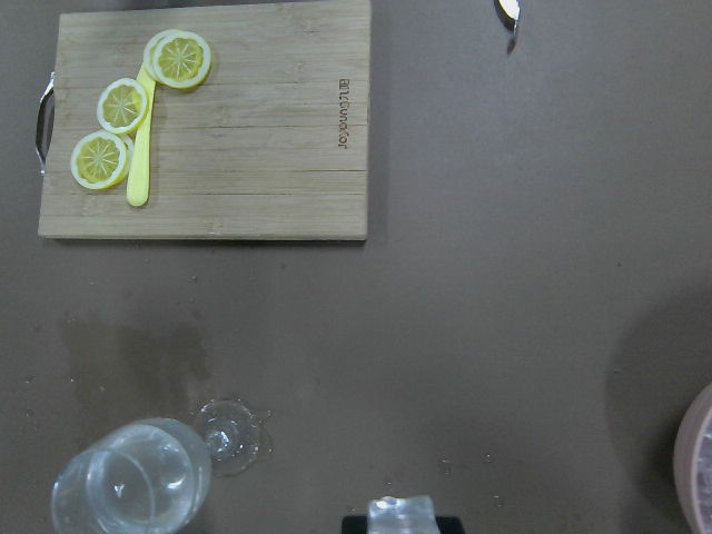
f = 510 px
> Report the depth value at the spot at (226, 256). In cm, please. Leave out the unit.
50.5
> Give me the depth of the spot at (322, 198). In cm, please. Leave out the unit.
48.5
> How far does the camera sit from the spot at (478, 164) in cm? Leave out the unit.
48.8
